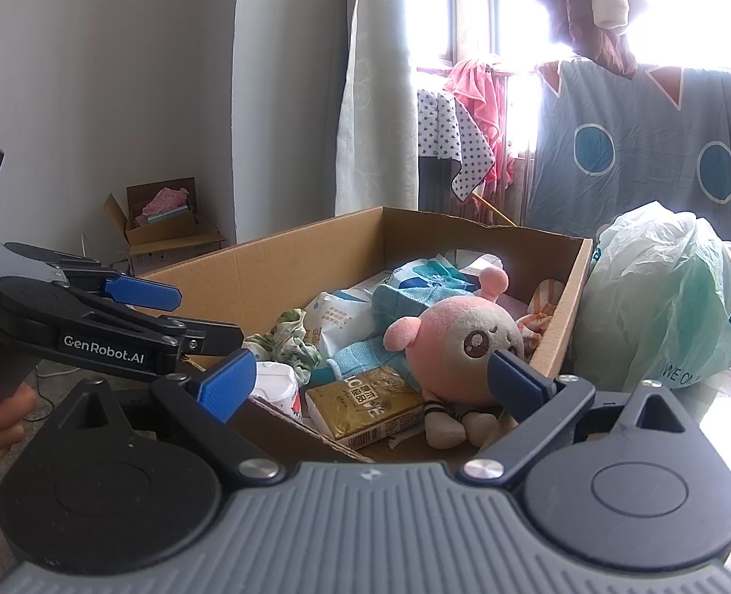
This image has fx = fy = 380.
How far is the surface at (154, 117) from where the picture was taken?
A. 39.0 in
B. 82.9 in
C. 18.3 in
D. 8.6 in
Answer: A
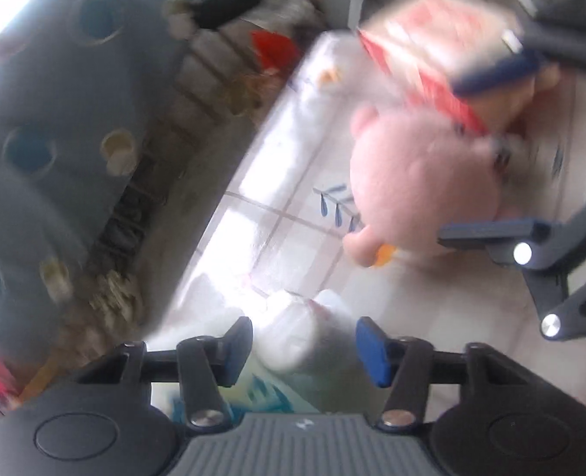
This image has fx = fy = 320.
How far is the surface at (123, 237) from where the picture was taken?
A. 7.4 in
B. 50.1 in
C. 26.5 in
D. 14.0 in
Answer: B
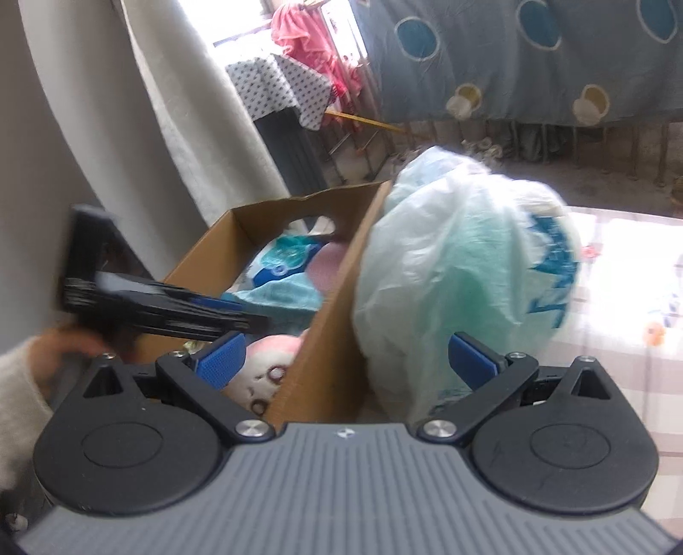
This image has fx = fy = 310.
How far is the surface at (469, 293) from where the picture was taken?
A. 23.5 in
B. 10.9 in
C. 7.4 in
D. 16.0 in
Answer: C
